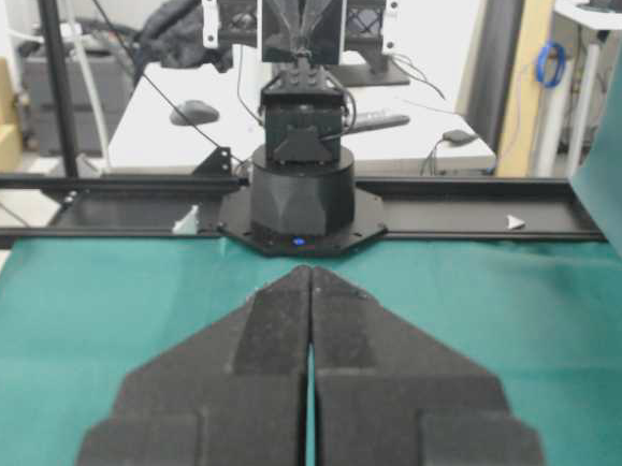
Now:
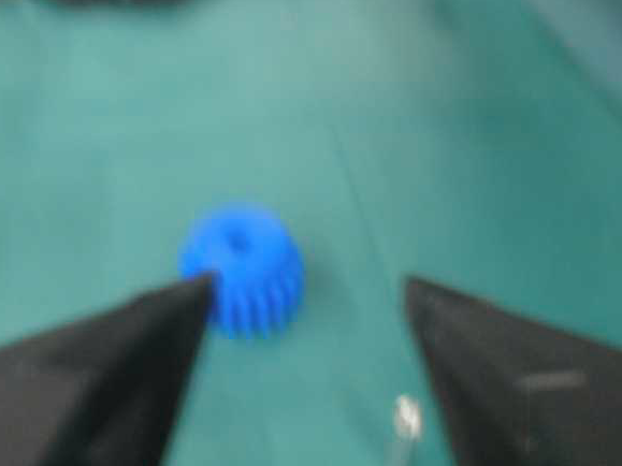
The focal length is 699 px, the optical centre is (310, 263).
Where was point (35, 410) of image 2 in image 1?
on the gripper
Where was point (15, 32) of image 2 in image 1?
[217, 274]
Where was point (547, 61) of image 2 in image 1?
out of view
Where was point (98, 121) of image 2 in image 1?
hidden
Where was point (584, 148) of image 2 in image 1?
out of view
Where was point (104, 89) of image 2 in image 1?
hidden
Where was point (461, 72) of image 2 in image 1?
[578, 345]
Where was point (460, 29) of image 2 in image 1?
[578, 308]
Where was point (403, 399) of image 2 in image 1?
out of view
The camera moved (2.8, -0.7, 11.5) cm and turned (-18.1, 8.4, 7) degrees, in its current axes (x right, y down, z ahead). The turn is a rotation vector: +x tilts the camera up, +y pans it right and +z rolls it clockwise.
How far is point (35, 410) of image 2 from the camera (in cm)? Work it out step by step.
Same point in image 1: it moves with the camera, so can't triangulate
Depth by eye ≈ 8.5 cm
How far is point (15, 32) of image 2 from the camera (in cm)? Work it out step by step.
Same point in image 1: (217, 274)
Lens distortion: small
Without the rotation = (217, 274) rotated by (18.1, -8.4, -7) degrees = (91, 63)
Disparity in x = 91 − 15 = 76 px
Pixels from centre = 91 − 310 = -219 px
Depth = (focal length × move right − pixels from centre × move ahead) / disparity = (699 × 2.8 − (-219) × 11.5) / 76 = (1957.2 − (-2518.5)) / 76 = 4475.7 / 76 = 58.9 cm
